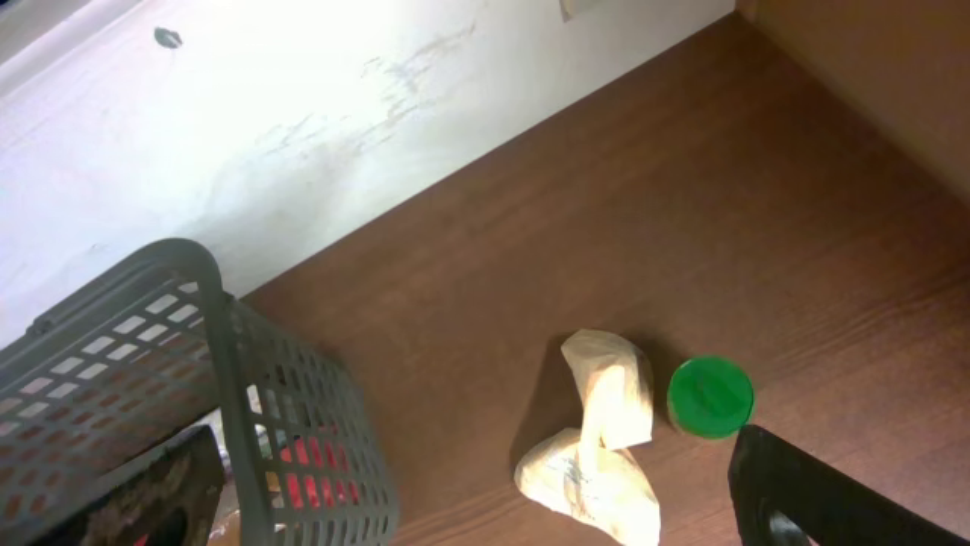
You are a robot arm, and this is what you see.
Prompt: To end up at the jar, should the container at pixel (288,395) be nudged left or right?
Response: right

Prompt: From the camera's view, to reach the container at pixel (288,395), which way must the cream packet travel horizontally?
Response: left

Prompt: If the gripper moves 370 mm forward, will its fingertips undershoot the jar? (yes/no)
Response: no

